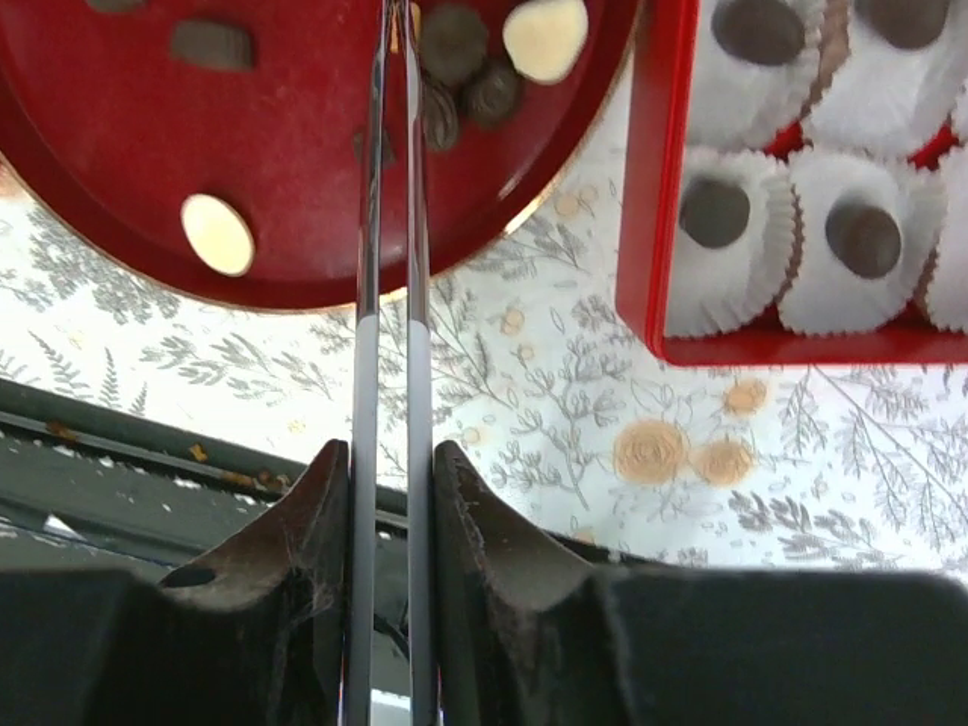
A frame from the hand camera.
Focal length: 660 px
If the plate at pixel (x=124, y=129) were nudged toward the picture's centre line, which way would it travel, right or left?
right
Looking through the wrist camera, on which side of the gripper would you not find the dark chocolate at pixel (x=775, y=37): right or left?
left
